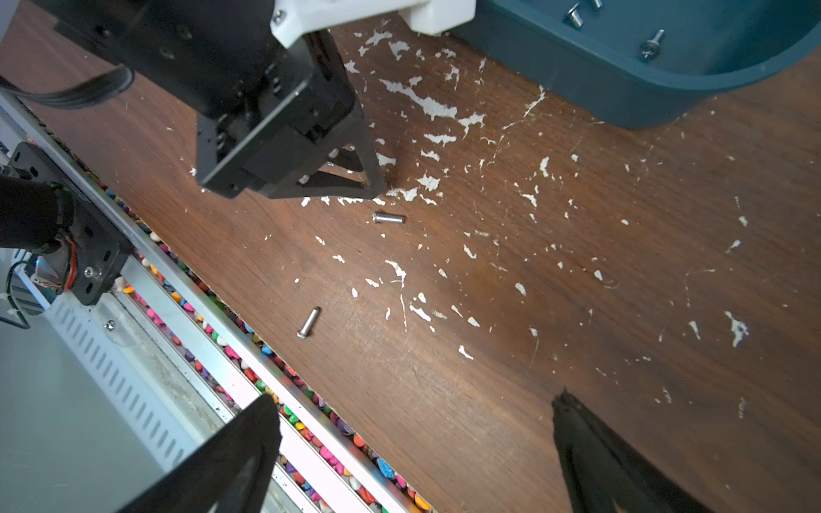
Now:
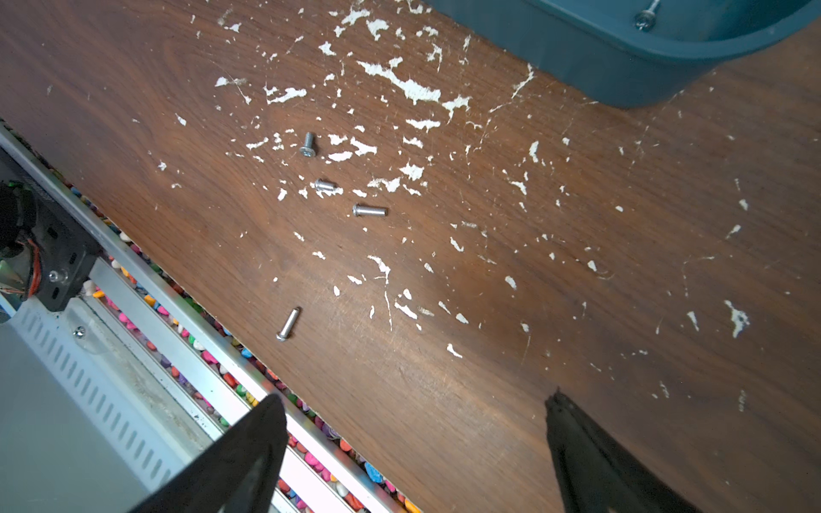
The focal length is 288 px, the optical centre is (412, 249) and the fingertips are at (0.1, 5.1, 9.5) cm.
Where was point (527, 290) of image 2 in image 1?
[536, 296]
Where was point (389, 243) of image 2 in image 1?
[406, 249]
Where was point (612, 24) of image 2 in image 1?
[618, 56]
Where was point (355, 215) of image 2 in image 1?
[375, 222]
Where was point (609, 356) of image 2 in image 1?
[613, 361]
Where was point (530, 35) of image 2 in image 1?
[541, 61]
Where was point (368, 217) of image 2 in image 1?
[386, 224]
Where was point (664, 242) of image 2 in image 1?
[667, 254]
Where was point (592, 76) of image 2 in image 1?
[599, 100]
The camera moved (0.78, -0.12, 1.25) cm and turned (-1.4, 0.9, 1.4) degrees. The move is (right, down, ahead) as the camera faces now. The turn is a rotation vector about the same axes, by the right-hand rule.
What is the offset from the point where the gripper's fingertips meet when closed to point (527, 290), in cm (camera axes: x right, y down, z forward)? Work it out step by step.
In image 1: (536, 296)
Lens distortion: small
Corrected for the turn = (536, 296) rotated by (1.4, -0.9, -1.4) degrees = (531, 286)
Disparity in x = 531 - 527 = 4 px, too small to triangulate
Depth by eye ≈ 18.1 cm
Right of the camera ≈ 7.2 cm
Down from the camera ≈ 2.4 cm
Offset = (right, down, depth) - fingertips = (7.2, 2.4, 18.1) - (0.1, 5.1, 9.5) = (7.1, -2.7, 8.6) cm
Would closing now pinch that exact spot? no
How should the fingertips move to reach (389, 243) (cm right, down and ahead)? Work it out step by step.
In image 1: (406, 249)
Lens distortion: small
Corrected for the turn = (406, 249) rotated by (1.4, -0.9, -1.4) degrees = (401, 242)
Disparity in x = 401 - 389 = 12 px
Pixels from centre = 401 - 412 = -11 px
Depth = (focal length · move right - pixels from centre · move ahead) / disparity = (288 · 0.78 - (-11) · 1.25) / 12 = (224.64 - (-13.75)) / 12 = 238.39 / 12 = 19.9 cm
Right of the camera = (x - centre x) · depth / focal length = (389 - 412) · 19.9 / 288 = -1.6 cm
Down from the camera = (y - centre y) · depth / focal length = (243 - 249) · 19.9 / 288 = -0.4 cm
Offset = (right, down, depth) - fingertips = (-1.6, -0.4, 19.9) - (0.1, 5.1, 9.5) = (-1.7, -5.5, 10.4) cm
Would closing now pinch that exact spot? no
